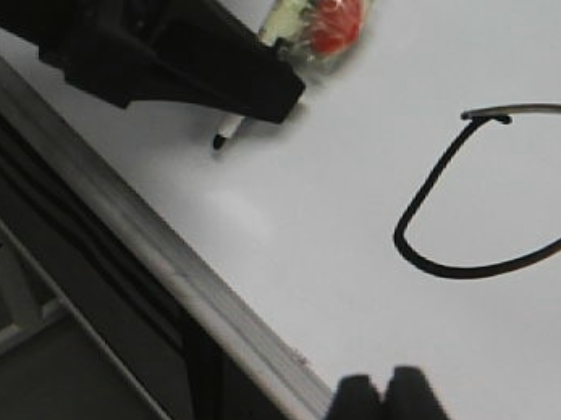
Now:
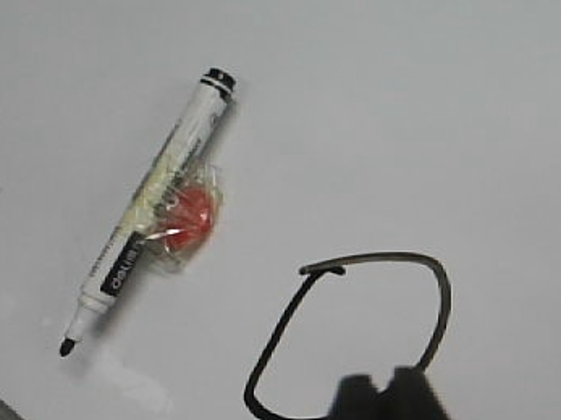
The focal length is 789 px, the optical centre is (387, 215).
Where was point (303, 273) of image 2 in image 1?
[464, 118]
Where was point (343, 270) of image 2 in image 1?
[509, 119]
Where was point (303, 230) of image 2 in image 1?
[470, 69]
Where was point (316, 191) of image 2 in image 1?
[488, 27]
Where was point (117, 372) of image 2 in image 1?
[267, 196]
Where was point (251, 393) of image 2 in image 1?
[401, 235]
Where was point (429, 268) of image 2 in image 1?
out of view
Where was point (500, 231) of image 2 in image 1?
out of view
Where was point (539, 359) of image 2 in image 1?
out of view
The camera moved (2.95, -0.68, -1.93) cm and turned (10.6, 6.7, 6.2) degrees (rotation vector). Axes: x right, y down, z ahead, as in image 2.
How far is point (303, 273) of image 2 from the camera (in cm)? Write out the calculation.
Match in image 1: (464, 118)
Lens distortion: small
Corrected for the turn = (464, 118) rotated by (-10.6, -6.7, -6.2) degrees = (368, 262)
Parallax in x = 368 − 303 = 65 px
Pixels from centre = 368 − 387 = -19 px
Depth = (focal length × move right − pixels from centre × move ahead) / parallax = (789 × 2.95 − (-19) × (-1.93)) / 65 = (2327.55 − 36.67) / 65 = 2290.88 / 65 = 35.2 cm
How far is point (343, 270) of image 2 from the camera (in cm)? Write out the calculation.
Match in image 1: (509, 119)
Lens distortion: small
Corrected for the turn = (509, 119) rotated by (-10.6, -6.7, -6.2) degrees = (412, 258)
Parallax in x = 412 − 343 = 69 px
Pixels from centre = 412 − 387 = 25 px
Depth = (focal length × move right − pixels from centre × move ahead) / parallax = (789 × 2.95 − 25 × (-1.93)) / 69 = (2327.55 − (-48.25)) / 69 = 2375.8 / 69 = 34.4 cm
